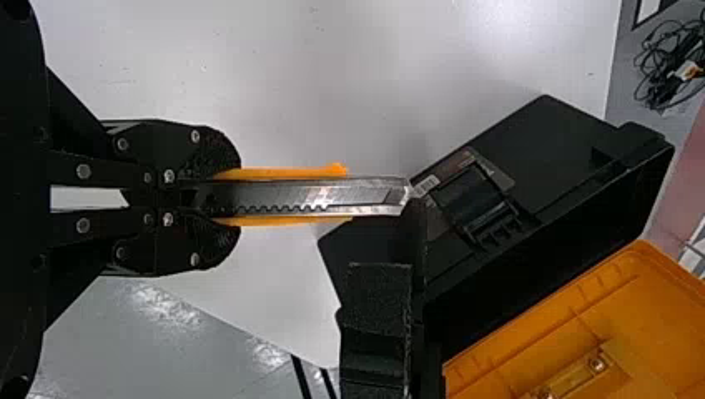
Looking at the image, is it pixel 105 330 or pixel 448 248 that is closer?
pixel 448 248

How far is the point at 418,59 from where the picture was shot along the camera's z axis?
0.34 m

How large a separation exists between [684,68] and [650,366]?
2060 millimetres

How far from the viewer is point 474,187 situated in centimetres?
36.9

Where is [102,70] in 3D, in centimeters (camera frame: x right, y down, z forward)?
(-17.2, -8.7, 24.5)

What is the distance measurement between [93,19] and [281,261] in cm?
29.4

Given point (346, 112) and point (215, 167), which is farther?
point (346, 112)

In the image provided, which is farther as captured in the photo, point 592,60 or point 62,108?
point 592,60

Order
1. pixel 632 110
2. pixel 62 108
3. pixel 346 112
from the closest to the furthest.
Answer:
pixel 62 108
pixel 346 112
pixel 632 110

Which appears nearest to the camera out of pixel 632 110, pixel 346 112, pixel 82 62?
pixel 82 62

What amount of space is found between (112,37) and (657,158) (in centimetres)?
46.9

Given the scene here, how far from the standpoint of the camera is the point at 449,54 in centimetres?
34.6

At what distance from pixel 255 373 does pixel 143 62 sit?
2.18 metres

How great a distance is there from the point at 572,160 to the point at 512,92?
0.11 meters

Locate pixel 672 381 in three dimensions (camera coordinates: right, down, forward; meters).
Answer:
(0.343, 0.198, 0.385)

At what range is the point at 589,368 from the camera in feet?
1.38

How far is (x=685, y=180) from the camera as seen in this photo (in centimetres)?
281.9

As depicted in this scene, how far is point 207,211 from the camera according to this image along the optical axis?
16.0 centimetres

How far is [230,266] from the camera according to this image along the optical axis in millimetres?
408

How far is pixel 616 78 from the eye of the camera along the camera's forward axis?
1686mm

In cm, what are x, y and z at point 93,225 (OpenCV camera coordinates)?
(-7.6, 0.8, 10.5)

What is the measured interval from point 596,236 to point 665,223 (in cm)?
382.3

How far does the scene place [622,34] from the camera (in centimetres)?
151.3
